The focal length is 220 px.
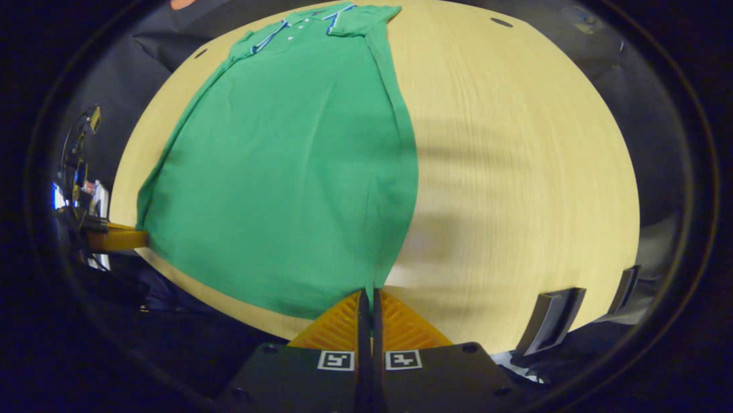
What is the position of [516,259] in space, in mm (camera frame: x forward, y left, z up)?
(126, -113, -46)

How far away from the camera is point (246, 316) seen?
14.9cm

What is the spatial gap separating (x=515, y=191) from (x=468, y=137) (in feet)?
0.204

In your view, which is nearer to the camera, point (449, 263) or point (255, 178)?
point (449, 263)

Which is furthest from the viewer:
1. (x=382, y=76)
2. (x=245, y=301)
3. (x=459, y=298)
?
(x=382, y=76)

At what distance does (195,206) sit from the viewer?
0.173 m

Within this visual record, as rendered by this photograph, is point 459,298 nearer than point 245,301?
Yes

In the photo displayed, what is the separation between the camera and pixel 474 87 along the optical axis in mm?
161

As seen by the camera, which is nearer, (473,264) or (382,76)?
(473,264)

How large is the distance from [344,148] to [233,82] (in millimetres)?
241

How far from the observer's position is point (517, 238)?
13.0 centimetres

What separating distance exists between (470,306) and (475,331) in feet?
0.090

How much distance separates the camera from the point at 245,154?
17.5 centimetres

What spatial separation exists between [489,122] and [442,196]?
92mm

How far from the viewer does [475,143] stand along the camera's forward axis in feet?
0.491

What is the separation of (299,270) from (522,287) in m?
0.174

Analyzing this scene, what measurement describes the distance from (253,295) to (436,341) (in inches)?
5.86

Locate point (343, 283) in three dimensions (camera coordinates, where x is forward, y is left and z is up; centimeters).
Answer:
(14.2, 1.6, -6.2)

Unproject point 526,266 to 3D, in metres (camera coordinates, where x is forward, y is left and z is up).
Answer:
(0.124, -0.123, -0.053)

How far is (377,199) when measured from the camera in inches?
5.88

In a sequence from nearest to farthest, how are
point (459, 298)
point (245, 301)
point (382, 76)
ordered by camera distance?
1. point (459, 298)
2. point (245, 301)
3. point (382, 76)

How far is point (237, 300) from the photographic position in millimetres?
152

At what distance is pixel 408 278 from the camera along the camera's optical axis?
0.452 ft
